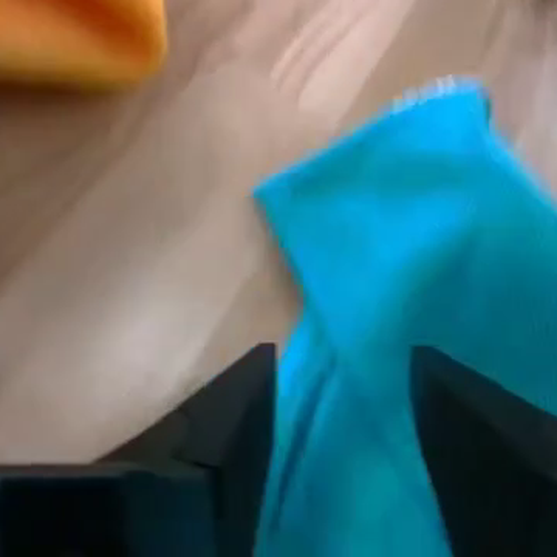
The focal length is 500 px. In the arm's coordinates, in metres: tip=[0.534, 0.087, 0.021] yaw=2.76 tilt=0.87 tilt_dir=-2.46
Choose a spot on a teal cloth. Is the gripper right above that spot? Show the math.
Teal cloth: at (348, 449)
Spot straight below the gripper: (289, 390)
Offset right in the image: about 0.018 m
Offset up in the image: about -0.014 m
Image right, in the arm's axes = (cos(yaw), sin(yaw)) = (cos(2.76), sin(2.76)) = (-0.928, 0.372)
Image up, in the arm's axes = (-sin(yaw), cos(yaw)) = (-0.372, -0.928)
Move = offset right * image right + offset up * image up = 0.018 * (-0.928, 0.372) + (-0.014) * (-0.372, -0.928) = (-0.011, 0.020) m
Target = tip + move = (0.534, 0.087) + (-0.011, 0.020) = (0.523, 0.107) m
Length of the move = sqrt((-0.011)^2 + 0.020^2) = 0.023 m
Lined up (within 0.02 m)? 0.023 >= 0.02, so no
